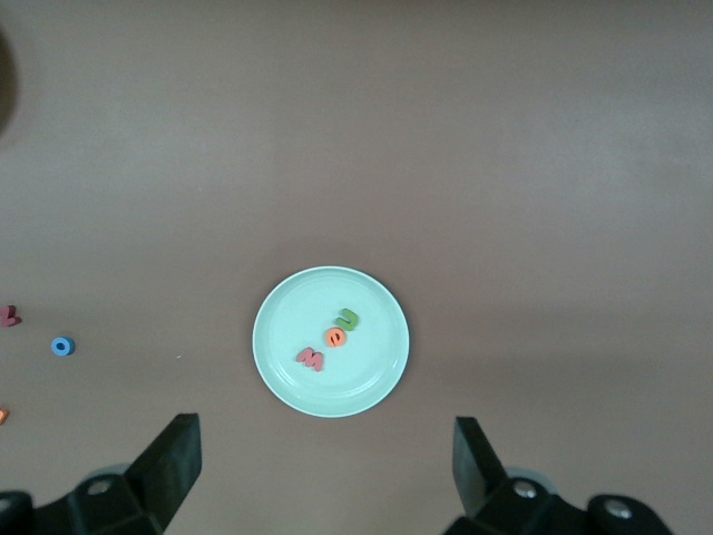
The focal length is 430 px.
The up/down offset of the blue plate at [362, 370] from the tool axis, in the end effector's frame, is 4.8 inches down.
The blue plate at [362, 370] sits 16.3 inches from the gripper's fingertips.
